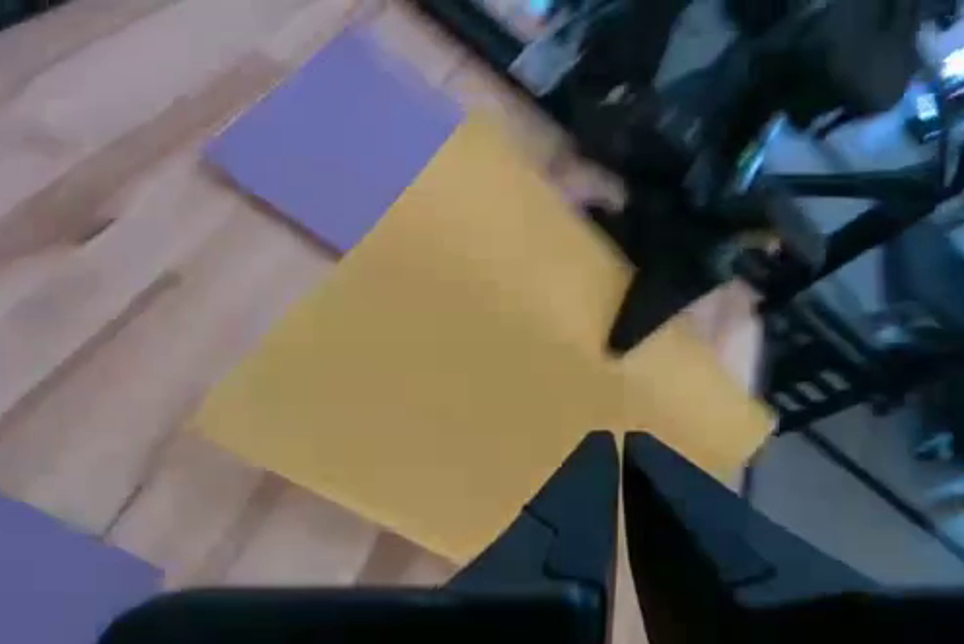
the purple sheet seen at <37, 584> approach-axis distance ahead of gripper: 16.9 cm.
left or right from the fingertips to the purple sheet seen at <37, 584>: Left.
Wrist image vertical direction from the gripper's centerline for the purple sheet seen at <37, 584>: Down.
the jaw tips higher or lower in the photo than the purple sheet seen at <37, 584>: Higher.
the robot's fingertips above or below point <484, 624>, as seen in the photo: Above.
